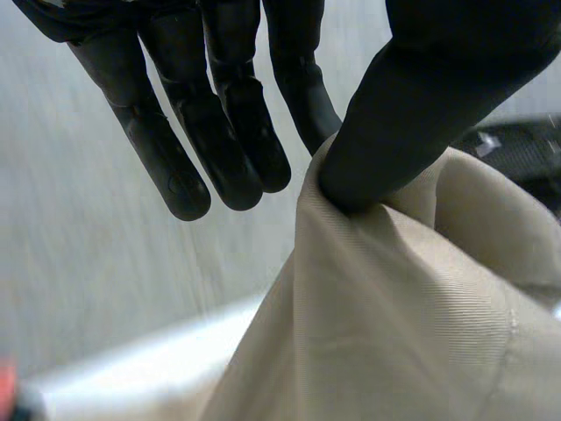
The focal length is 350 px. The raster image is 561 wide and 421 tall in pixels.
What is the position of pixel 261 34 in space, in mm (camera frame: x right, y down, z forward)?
(-45, -407, 778)

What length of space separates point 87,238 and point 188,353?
0.29m

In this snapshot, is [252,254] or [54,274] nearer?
[54,274]

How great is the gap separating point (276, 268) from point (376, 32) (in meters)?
0.68

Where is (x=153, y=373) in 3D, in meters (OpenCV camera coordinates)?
(-0.197, 0.247, 0.527)

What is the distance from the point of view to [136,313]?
2.221 ft

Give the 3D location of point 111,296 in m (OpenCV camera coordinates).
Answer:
(-0.326, 0.159, 0.657)

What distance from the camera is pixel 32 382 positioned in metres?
0.59

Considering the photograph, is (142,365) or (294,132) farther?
(294,132)

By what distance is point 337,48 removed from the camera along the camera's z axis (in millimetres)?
868

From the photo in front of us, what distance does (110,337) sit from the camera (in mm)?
657

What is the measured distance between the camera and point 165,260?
699mm

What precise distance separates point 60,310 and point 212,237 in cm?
30.8

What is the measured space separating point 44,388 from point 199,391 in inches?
12.19

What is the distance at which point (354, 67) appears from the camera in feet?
2.93

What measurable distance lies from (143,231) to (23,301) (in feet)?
0.75

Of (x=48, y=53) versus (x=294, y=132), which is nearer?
(x=48, y=53)

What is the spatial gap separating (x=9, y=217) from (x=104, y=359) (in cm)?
29.9

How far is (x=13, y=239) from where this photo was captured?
58.9 centimetres

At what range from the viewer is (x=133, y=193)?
0.67 metres

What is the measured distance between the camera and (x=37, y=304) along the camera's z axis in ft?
1.99
